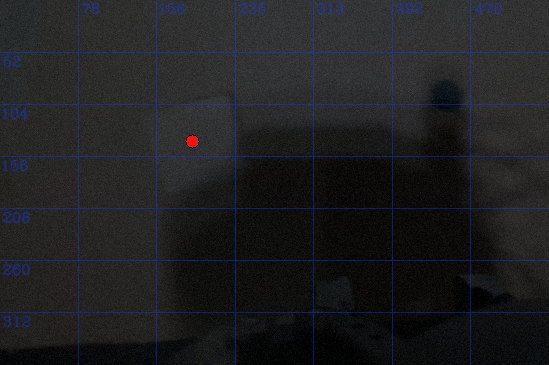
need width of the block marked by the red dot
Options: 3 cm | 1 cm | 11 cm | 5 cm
5 cm
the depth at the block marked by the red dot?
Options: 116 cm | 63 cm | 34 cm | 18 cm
34 cm
